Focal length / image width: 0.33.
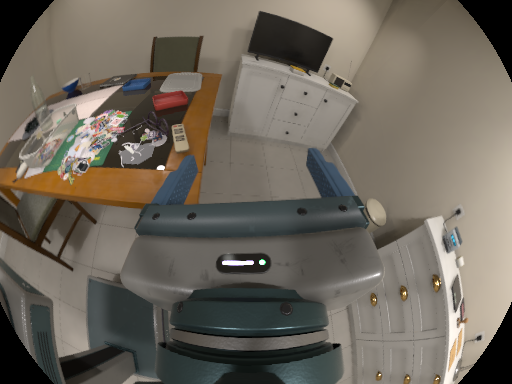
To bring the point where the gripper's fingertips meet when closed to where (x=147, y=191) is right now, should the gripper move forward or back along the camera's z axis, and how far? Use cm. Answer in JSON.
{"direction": "forward", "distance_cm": 15.6}

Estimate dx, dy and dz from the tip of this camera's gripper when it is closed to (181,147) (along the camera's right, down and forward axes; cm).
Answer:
(-18.8, -8.3, 23.4)

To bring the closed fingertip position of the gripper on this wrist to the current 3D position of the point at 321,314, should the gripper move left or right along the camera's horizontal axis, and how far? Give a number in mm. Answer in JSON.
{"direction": "right", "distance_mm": 26}

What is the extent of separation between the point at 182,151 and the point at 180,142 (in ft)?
0.108

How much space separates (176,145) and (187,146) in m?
0.031

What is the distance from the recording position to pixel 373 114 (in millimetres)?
1280

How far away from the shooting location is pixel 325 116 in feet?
4.958

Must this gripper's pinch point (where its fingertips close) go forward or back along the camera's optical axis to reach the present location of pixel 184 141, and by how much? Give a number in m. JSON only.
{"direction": "forward", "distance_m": 0.249}

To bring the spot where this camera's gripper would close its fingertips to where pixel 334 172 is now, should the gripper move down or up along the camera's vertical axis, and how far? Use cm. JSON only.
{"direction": "down", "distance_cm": 1.7}

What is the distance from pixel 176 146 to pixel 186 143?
0.029m

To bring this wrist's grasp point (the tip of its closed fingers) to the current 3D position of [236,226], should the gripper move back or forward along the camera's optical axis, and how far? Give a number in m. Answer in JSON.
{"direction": "back", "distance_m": 0.093}

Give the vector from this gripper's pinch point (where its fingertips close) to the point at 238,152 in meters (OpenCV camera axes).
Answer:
(-0.162, -0.344, 1.402)

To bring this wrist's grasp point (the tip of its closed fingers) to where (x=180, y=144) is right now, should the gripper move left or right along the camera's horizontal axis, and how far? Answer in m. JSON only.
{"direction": "left", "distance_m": 0.194}

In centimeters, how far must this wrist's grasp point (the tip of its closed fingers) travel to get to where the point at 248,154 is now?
145.9

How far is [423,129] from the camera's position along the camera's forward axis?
30.36 inches

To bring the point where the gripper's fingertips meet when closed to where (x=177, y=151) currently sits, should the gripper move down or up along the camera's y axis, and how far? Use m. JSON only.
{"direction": "up", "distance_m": 0.071}

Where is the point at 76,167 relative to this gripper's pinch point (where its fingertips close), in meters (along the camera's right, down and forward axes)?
(-0.500, -0.037, 0.112)

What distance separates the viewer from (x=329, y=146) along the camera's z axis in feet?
6.596

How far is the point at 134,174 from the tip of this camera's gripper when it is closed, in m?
0.333

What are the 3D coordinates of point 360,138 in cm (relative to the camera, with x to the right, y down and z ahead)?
(111.8, -57.3, 149.3)
